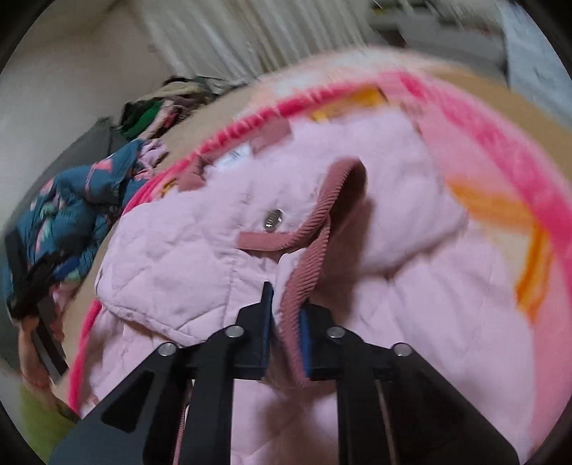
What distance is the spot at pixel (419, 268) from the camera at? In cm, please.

12.4 cm

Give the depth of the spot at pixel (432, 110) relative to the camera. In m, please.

0.263 m

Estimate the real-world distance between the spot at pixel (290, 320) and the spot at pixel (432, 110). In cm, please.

38.4 cm

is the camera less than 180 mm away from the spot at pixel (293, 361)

Yes

